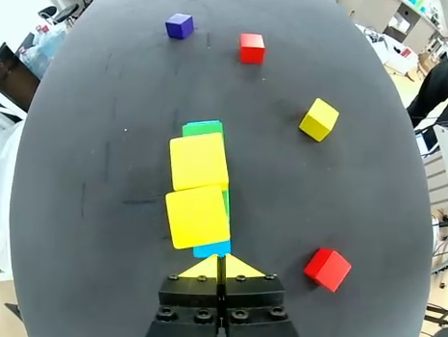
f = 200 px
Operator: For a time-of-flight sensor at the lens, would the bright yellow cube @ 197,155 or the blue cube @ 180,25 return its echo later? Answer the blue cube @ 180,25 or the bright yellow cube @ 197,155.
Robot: the blue cube
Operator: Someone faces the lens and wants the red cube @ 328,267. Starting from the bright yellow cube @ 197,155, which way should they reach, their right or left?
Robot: left
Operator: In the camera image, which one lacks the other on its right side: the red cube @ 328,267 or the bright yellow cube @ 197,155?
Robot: the red cube
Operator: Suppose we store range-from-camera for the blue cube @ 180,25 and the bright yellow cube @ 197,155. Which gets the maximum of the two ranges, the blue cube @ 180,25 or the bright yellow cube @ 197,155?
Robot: the blue cube
